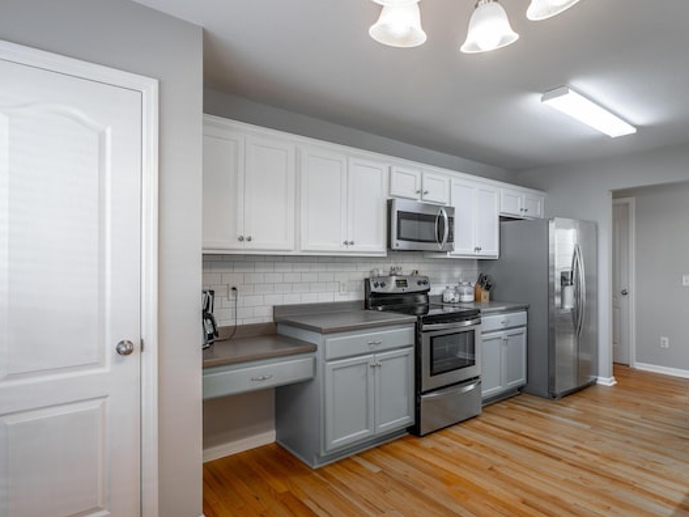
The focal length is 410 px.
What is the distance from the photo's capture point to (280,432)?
3010mm

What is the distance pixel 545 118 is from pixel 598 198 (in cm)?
184

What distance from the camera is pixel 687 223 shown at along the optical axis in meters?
4.74

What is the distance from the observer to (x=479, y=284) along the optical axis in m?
4.52

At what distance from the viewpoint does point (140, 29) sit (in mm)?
1874

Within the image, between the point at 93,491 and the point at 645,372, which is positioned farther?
the point at 645,372

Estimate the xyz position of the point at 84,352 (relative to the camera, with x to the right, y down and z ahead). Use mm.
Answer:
(-1100, 398, 1733)

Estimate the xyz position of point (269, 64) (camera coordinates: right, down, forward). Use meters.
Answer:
(-0.45, -1.16, 2.44)

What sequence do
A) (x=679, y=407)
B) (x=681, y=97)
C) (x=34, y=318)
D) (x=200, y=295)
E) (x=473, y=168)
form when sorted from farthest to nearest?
(x=473, y=168) > (x=679, y=407) > (x=681, y=97) > (x=200, y=295) > (x=34, y=318)

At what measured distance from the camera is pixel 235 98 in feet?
9.64

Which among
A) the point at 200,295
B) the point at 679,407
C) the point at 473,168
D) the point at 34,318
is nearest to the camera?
the point at 34,318

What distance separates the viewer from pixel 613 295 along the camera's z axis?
209 inches

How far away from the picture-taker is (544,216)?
16.4ft

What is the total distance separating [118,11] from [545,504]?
10.8 feet

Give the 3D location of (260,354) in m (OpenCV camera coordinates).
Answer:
(-0.50, 0.57, 2.41)

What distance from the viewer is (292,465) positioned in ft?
8.86

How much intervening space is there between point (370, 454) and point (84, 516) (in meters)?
1.71

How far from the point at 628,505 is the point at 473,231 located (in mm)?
2544

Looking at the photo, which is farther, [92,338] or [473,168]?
[473,168]

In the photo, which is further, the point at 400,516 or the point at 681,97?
the point at 681,97

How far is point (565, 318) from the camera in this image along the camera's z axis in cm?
409

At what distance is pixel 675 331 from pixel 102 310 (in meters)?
5.91

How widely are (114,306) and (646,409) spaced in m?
4.42
